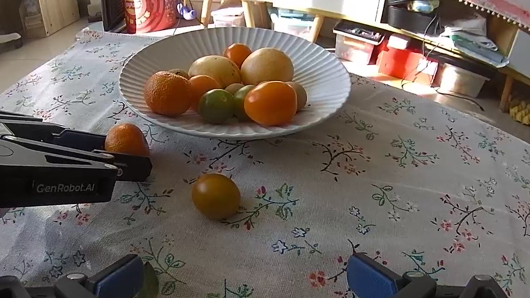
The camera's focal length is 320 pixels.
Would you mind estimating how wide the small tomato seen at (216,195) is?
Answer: 3.1 centimetres
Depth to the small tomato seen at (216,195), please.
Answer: 19.2 centimetres
